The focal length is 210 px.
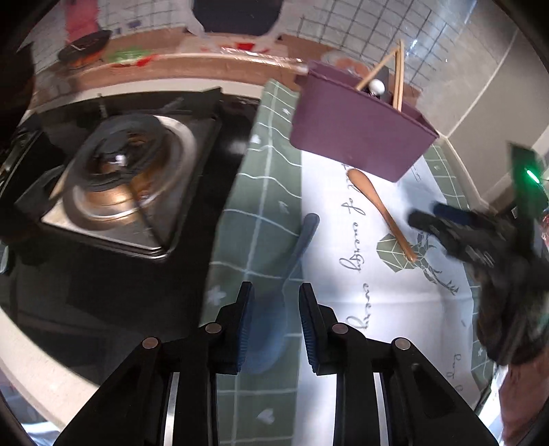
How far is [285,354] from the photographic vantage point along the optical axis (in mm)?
144

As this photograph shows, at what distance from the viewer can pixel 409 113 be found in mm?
236

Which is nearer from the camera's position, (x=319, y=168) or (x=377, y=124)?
(x=377, y=124)

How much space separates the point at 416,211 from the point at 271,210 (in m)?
0.14

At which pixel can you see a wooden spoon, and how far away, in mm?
[381, 213], 242 mm

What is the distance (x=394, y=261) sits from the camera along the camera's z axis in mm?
215

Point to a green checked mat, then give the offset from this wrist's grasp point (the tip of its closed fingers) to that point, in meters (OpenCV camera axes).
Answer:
(261, 192), offset (-0.013, -0.071, 0.062)

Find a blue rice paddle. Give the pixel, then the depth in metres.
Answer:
[275, 309], 0.157 metres

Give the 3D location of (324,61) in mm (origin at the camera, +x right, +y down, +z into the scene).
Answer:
(91, -314, 289)

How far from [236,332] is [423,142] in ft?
0.96

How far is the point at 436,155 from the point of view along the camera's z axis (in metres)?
0.36

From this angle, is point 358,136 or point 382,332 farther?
point 358,136

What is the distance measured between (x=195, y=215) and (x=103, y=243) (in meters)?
0.10

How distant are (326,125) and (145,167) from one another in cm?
20.1

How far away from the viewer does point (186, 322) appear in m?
0.14

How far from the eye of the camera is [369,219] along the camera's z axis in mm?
234

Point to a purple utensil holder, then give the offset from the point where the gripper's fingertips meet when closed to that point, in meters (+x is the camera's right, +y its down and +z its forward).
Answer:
(357, 127), offset (0.097, -0.158, 0.084)

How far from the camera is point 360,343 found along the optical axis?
0.209 feet

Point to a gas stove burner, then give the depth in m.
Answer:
[120,178], 0.149 m

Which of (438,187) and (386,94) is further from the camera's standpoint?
(438,187)

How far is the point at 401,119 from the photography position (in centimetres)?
18.9

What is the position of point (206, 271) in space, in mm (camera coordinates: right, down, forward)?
(-56, 32, 162)

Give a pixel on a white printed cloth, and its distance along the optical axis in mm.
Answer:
[371, 292], 184 mm
